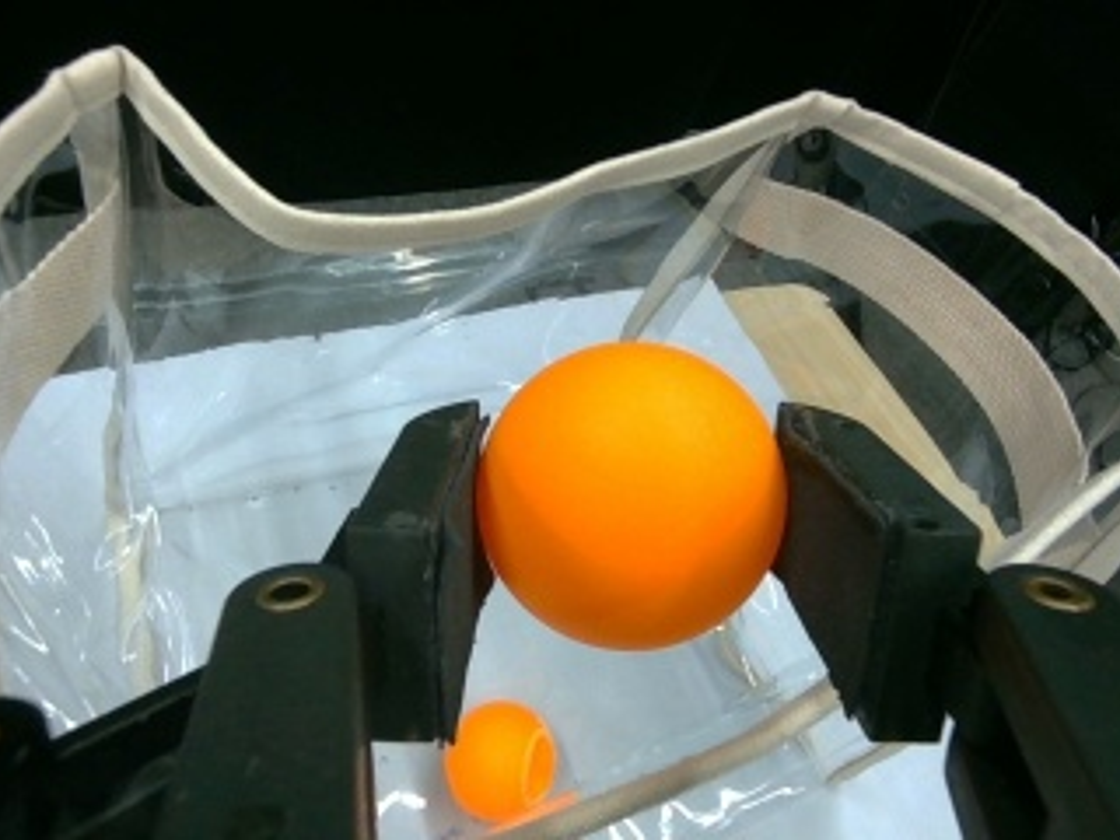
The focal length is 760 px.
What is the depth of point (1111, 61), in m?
1.12
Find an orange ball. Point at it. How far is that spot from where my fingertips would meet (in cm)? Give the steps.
Where the fingertips would meet: at (625, 463), depth ≈ 11.2 cm
Orange ball: at (502, 754), depth ≈ 26.2 cm
Ahead = object depth - fingertip depth = 26.2 - 11.2 = 15.0 cm
Right of the fingertips ≈ -3.1 cm
Down from the fingertips ≈ 10.9 cm
Total distance = √(ahead² + right² + down²) = √(15.0² + (-3.1)² + 10.9²) = 18.8 cm
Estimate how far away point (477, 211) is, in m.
0.17
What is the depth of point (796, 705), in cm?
9.6
